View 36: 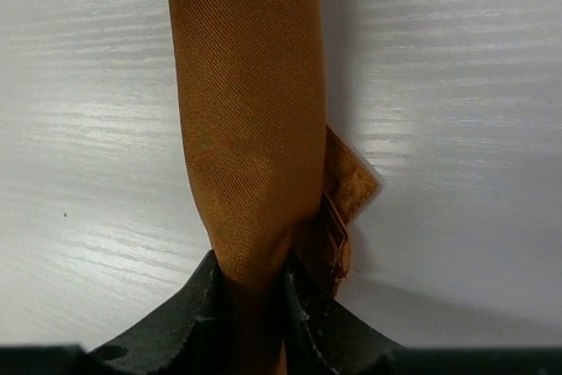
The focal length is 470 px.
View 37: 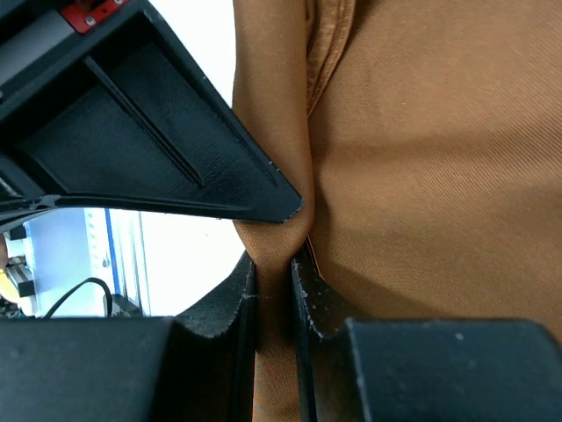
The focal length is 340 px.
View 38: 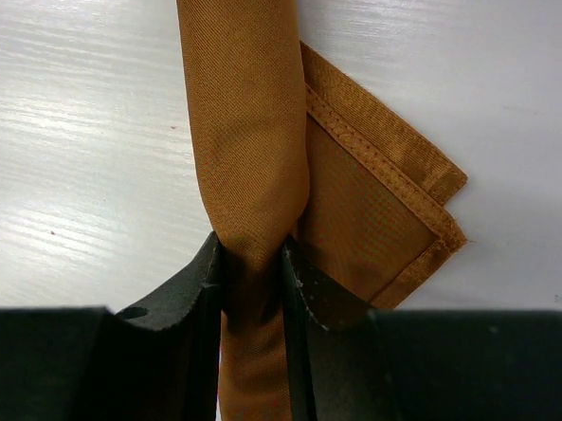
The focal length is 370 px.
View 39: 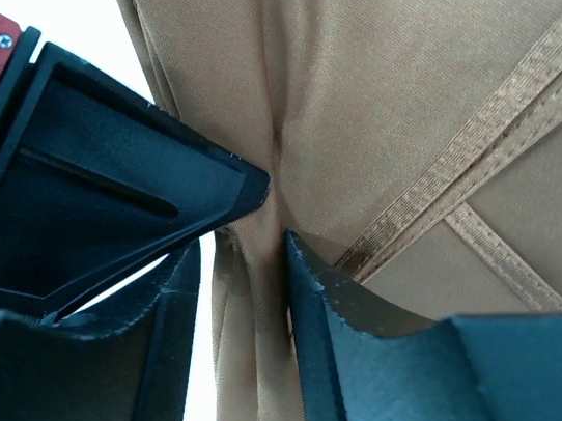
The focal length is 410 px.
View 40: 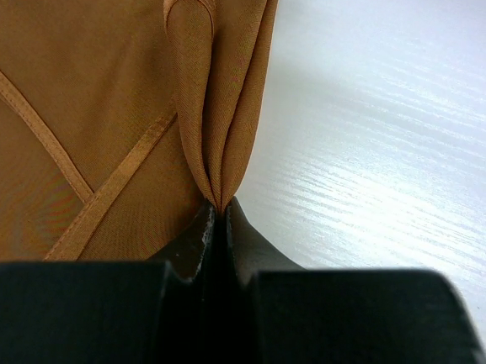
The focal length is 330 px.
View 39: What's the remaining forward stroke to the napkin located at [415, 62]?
0.5 inches
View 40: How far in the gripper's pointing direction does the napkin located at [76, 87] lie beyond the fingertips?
2.5 inches
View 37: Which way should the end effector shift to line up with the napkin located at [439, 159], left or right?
Right
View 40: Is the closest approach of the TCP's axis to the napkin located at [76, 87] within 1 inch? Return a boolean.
False
